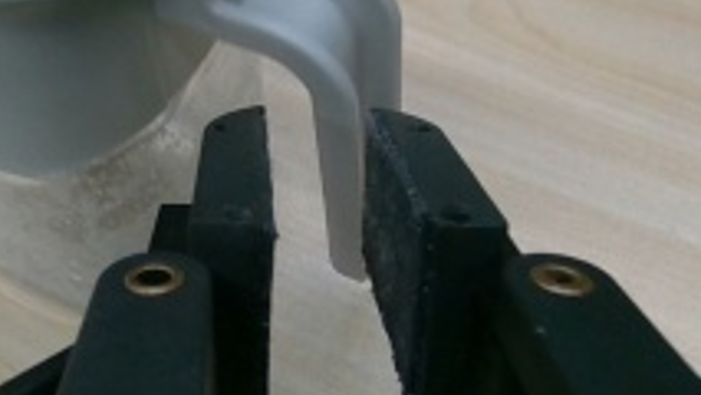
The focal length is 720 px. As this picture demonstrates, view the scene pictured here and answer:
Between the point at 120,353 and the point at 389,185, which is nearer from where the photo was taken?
the point at 120,353

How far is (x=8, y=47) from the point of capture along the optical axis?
8.6 cm

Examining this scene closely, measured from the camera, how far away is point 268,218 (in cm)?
7.9

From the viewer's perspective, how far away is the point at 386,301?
9.2 cm

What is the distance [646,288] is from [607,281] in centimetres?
11.7

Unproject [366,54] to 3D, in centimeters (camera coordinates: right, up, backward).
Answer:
(0.2, 2.2, -10.9)

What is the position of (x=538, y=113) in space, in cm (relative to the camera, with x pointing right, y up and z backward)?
(5.2, 2.4, -20.9)

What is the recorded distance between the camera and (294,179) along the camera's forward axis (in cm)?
19.4

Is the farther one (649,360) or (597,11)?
(597,11)

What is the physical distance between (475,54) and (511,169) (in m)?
0.04

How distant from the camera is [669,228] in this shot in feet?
0.63

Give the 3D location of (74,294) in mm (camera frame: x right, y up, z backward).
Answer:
(-67, -24, -169)

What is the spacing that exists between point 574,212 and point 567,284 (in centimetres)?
12.2

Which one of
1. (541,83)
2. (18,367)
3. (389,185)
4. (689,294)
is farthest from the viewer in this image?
(541,83)

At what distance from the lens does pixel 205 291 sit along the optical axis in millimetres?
70

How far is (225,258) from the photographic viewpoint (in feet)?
0.25

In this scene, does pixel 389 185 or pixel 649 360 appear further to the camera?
pixel 389 185

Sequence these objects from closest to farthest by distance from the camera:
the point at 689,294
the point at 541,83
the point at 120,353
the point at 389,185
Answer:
the point at 120,353 → the point at 389,185 → the point at 689,294 → the point at 541,83

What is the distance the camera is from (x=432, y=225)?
0.08 m

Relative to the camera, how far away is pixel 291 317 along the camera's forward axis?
0.570 ft

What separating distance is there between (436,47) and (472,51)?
0.01 metres

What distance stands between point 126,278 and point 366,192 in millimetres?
43

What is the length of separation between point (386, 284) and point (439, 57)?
0.459 ft
